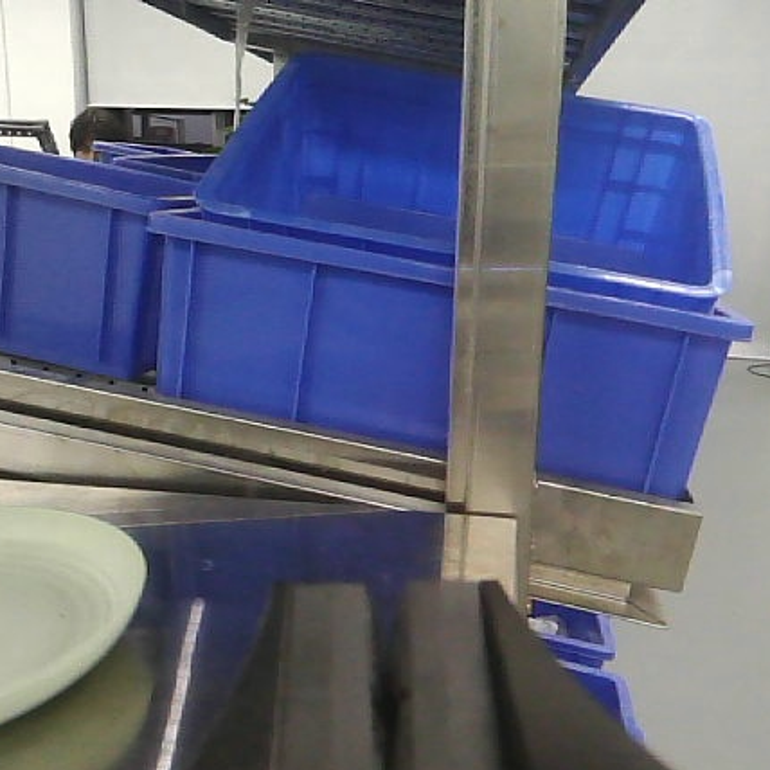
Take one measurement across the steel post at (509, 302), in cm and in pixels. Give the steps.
True size ≈ 6.1 cm
Edges: (454, 301), (546, 304)
Apparent size = √((546 − 454)² + (304 − 301)²) = 92 px
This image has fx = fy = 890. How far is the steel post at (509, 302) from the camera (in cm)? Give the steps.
Depth = focal length × true size / apparent size = 890 × 6.1 / 92 = 59.0 cm
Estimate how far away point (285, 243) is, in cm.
68.1
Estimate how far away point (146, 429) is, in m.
0.733
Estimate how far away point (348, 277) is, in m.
0.684
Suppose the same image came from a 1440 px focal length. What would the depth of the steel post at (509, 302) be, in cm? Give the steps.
Depth = focal length × true size / apparent size = 1440 × 6.1 / 92 = 95.5 cm
